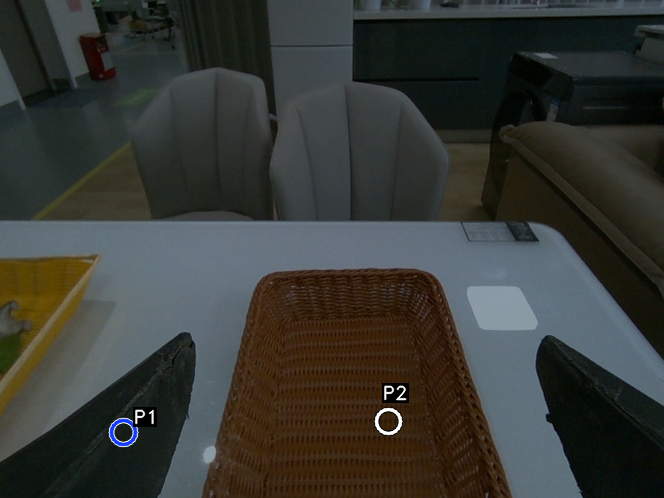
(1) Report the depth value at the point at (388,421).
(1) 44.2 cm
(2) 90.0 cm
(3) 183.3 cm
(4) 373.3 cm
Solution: (1) 44.2 cm
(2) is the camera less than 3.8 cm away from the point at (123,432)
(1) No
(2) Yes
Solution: (1) No
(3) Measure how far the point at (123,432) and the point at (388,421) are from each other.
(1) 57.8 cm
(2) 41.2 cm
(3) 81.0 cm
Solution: (2) 41.2 cm
